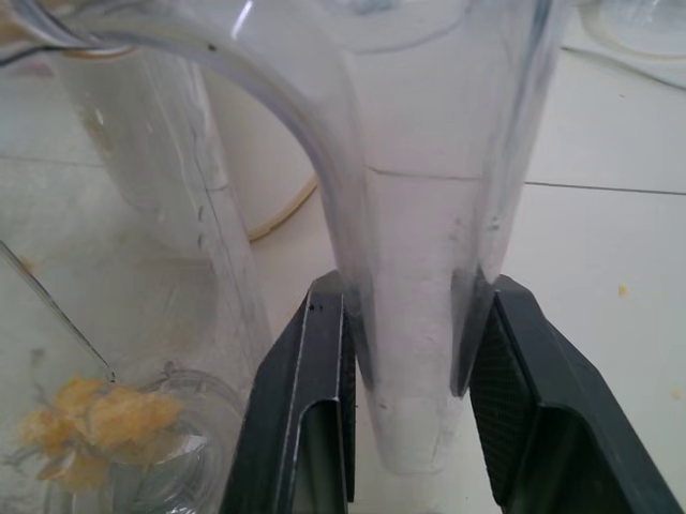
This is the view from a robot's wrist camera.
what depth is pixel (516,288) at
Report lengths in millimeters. 75 millimeters.
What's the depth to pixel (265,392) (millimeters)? 62 millimeters.
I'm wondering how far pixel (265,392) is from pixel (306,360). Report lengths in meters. 0.008 meters.
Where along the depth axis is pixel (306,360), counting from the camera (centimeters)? 6.5 centimeters.
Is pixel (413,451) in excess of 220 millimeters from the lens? No.
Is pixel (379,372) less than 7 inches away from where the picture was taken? Yes.
